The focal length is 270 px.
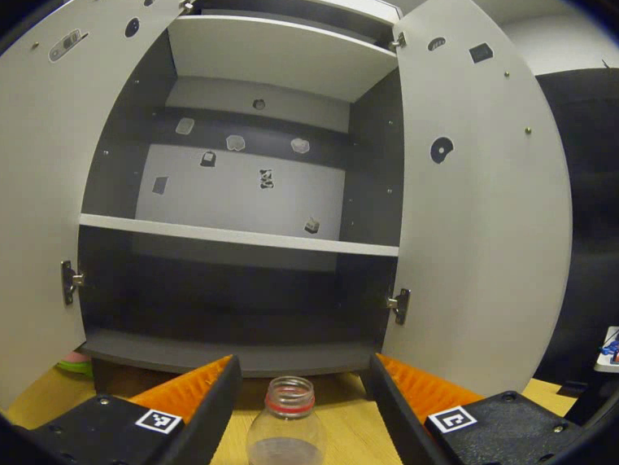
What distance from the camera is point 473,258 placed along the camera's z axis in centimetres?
25.2

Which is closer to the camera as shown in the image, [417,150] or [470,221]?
[470,221]

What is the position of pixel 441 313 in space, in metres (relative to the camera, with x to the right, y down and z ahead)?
(0.166, 0.116, 0.284)

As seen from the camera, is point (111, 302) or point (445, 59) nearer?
point (445, 59)

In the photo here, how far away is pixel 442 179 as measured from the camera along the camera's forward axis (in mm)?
309

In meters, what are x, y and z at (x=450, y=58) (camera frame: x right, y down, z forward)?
(0.216, -0.303, 0.267)

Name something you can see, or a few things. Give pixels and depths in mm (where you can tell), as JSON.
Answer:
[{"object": "white cabinet", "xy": [239, 236], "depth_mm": 298}, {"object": "clear bottle", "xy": [285, 446]}]

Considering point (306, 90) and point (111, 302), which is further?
point (306, 90)

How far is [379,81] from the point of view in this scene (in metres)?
0.499

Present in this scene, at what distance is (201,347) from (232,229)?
1.002ft

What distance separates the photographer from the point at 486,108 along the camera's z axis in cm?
22.9

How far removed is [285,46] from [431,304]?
1.949 feet

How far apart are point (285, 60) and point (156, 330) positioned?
2.185 feet

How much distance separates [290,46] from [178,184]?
42.1 cm

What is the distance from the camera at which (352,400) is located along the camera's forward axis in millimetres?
389

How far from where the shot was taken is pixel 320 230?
62.9 centimetres

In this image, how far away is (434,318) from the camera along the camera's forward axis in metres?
0.293

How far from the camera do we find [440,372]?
0.841ft
